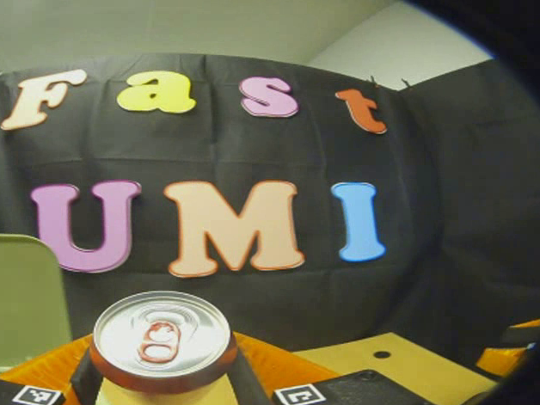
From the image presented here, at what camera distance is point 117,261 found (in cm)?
57.1

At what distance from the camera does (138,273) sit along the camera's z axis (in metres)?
0.591

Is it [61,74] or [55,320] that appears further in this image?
[61,74]

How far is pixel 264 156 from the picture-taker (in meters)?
0.759

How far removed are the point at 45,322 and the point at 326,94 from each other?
3.572ft

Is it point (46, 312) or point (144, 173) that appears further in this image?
point (144, 173)

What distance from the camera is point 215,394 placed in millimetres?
508

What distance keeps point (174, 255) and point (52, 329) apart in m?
0.452

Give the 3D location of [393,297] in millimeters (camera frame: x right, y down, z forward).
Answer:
(473, 345, 851)

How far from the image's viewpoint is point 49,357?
7.3 centimetres

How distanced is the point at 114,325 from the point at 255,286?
622 millimetres

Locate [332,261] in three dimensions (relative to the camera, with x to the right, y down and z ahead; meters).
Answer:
(0.192, 0.187, 0.773)

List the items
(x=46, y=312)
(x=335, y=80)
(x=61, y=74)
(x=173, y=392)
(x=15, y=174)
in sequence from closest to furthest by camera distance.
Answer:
1. (x=173, y=392)
2. (x=46, y=312)
3. (x=15, y=174)
4. (x=61, y=74)
5. (x=335, y=80)

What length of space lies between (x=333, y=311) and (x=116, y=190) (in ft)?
2.476

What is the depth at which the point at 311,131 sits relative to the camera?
2.806ft

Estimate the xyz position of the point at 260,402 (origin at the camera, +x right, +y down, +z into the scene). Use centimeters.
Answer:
(0.5, 8.0, 7.4)

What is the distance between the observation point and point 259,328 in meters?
0.708

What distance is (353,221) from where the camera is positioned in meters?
0.805

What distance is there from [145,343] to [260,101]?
34.77 inches

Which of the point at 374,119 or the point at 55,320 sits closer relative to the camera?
the point at 55,320

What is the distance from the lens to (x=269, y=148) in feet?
2.545

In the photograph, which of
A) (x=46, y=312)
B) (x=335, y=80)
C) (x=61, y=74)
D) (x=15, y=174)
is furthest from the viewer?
(x=335, y=80)

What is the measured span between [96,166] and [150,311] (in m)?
0.634
